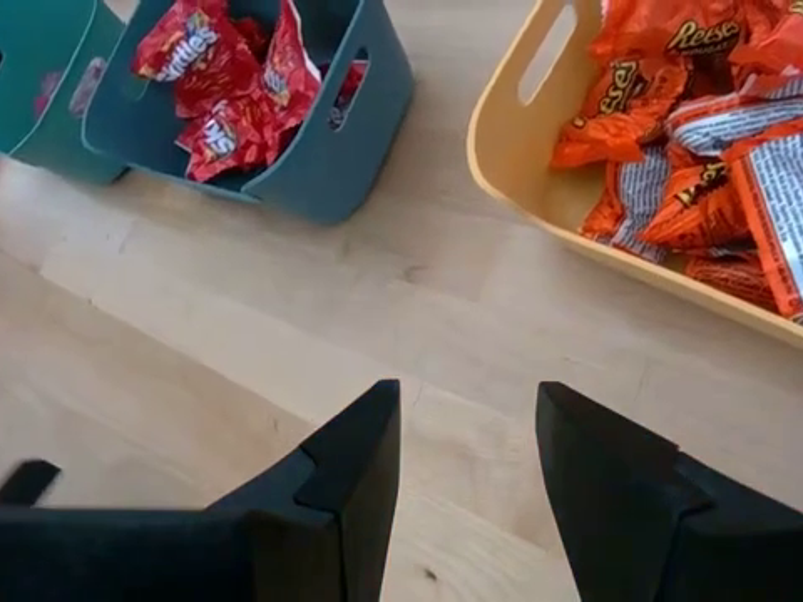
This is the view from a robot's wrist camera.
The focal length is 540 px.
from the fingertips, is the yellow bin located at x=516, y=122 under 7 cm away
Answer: Nope
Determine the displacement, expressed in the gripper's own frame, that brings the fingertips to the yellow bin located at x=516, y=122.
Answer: 3.0 cm to the right, then 4.7 cm up, then 15.0 cm forward
